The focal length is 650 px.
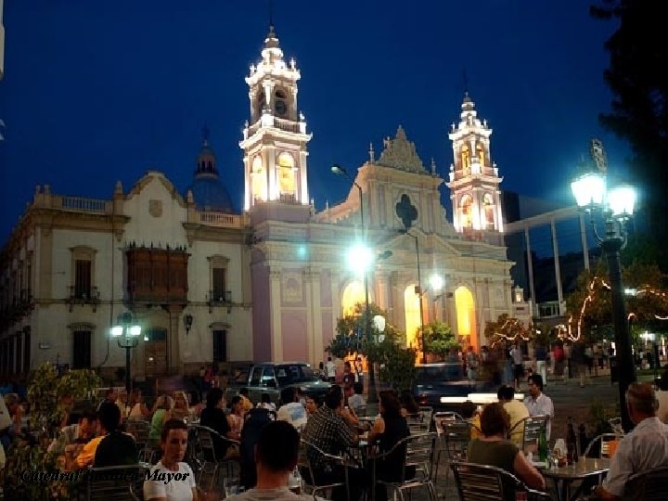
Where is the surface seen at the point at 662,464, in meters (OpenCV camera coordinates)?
(2.67, 1.74, 5.27)

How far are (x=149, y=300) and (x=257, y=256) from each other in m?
7.51

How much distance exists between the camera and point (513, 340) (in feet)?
123

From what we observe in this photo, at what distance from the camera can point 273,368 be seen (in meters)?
22.5

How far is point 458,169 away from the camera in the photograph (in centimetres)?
5594

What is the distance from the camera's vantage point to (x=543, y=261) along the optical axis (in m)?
72.6

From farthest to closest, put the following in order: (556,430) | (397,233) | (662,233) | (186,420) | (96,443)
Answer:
1. (397,233)
2. (662,233)
3. (556,430)
4. (186,420)
5. (96,443)

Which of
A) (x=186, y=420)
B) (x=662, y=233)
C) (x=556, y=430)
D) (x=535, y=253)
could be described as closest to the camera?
(x=186, y=420)

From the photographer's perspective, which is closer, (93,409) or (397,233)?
(93,409)

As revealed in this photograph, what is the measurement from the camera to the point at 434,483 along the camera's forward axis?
10414 mm

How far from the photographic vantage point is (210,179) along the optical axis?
60.0 m

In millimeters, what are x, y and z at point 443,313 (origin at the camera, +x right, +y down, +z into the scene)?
(7830, 4498, 46625)

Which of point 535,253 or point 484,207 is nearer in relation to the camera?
point 484,207

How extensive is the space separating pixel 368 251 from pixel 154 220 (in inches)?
557

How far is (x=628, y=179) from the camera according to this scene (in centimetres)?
1956

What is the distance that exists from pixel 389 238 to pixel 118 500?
38.9 metres

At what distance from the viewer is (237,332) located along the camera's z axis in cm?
3853

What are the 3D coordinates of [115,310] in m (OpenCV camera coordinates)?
(-11.53, 3.16, 34.25)

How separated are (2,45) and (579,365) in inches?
1149

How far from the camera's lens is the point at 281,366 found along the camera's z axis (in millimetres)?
22641

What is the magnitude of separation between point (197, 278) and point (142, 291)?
3576 millimetres

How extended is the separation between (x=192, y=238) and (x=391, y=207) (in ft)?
50.2

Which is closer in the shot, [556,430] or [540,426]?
[540,426]
